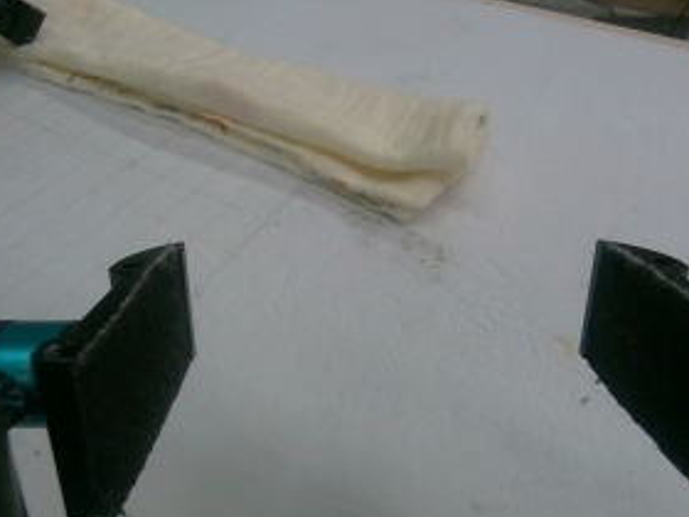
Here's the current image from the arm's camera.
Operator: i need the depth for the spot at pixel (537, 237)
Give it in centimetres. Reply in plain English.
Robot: The distance from the camera to the spot at pixel (537, 237) is 23.1 centimeters.
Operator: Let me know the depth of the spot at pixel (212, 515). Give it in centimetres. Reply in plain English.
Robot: The camera sees the spot at pixel (212, 515) at a depth of 14.3 centimeters.
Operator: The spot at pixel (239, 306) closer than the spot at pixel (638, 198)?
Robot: yes
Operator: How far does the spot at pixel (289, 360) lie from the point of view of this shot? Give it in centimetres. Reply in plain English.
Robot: Measured from the camera, the spot at pixel (289, 360) is 18.0 centimeters away.
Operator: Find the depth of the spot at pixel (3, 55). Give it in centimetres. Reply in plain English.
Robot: From where the picture was taken, the spot at pixel (3, 55) is about 30.9 centimeters away.
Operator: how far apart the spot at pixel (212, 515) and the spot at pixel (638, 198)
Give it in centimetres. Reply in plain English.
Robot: Between the spot at pixel (212, 515) and the spot at pixel (638, 198), the distance is 22.9 centimeters.
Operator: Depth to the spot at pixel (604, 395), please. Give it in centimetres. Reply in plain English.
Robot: Looking through the camera, the spot at pixel (604, 395) is about 17.7 centimeters away.
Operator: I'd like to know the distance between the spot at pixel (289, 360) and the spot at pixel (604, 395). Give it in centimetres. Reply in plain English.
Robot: The segment joining the spot at pixel (289, 360) and the spot at pixel (604, 395) has a length of 10.4 centimeters.
